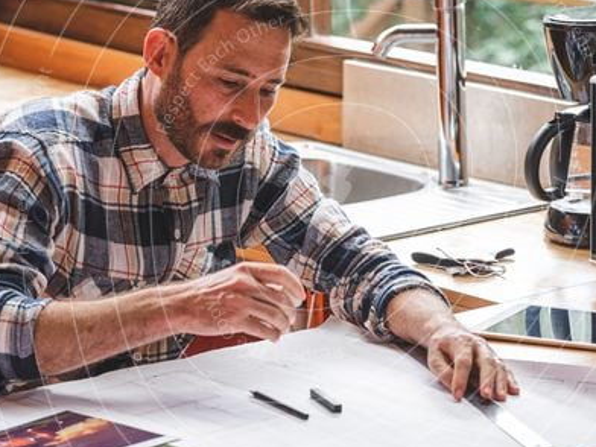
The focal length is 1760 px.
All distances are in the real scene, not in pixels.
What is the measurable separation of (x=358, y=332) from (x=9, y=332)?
44cm

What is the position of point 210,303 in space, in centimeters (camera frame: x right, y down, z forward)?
(-9, 8, 180)

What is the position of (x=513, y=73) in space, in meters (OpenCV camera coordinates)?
(0.35, -0.25, 2.89)

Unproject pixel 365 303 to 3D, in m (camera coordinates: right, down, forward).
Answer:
(0.08, 0.09, 2.06)

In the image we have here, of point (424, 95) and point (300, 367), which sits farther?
point (424, 95)

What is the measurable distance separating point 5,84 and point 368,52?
895mm

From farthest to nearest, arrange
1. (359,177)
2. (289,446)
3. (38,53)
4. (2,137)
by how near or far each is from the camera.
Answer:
1. (38,53)
2. (359,177)
3. (2,137)
4. (289,446)

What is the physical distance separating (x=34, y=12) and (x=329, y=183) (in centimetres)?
110

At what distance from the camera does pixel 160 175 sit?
2112 millimetres

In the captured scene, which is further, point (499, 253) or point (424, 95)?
point (424, 95)

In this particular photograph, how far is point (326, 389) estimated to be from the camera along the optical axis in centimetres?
185

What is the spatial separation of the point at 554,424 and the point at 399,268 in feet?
1.23

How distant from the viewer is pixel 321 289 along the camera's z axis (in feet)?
7.12

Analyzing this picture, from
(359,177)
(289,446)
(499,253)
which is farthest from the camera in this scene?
(359,177)

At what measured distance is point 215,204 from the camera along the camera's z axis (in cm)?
219

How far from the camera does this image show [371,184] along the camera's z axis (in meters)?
2.97

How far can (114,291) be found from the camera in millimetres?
2129

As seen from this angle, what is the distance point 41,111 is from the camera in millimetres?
2053

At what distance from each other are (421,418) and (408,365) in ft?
0.56

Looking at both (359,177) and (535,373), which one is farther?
(359,177)

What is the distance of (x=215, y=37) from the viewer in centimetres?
203

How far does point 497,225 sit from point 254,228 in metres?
0.52

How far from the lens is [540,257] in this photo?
2.43 metres
